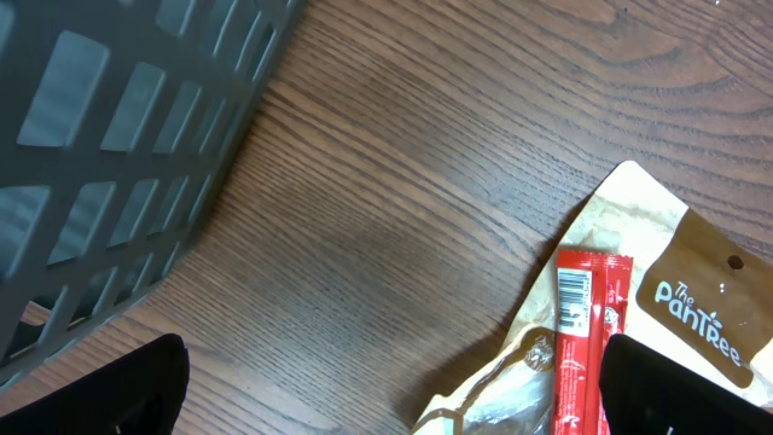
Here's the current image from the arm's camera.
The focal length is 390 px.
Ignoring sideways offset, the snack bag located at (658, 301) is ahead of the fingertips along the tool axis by 0.087 meters.
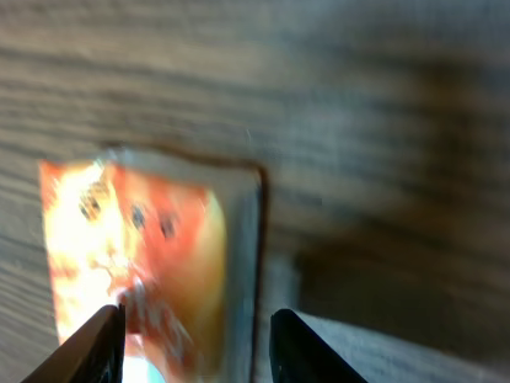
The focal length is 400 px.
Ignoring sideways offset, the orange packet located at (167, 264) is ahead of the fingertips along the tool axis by 0.012 meters.
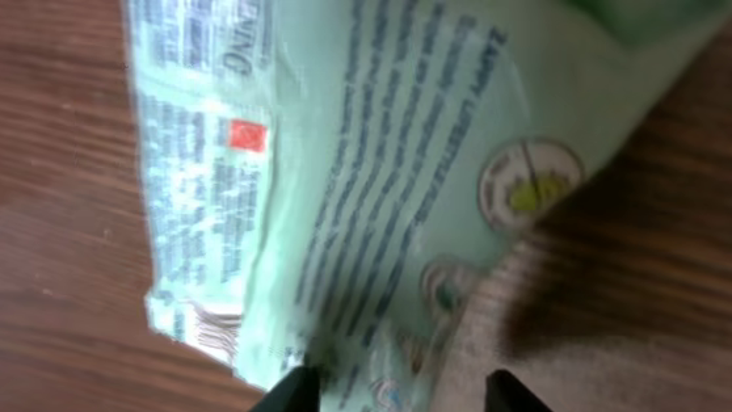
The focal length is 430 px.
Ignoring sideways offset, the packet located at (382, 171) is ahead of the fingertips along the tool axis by 0.007 meters.
